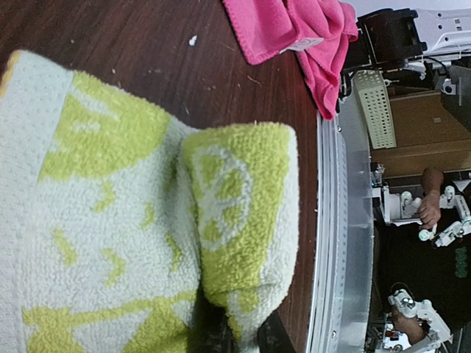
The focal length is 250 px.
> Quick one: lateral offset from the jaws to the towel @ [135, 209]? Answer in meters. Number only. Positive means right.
-0.034
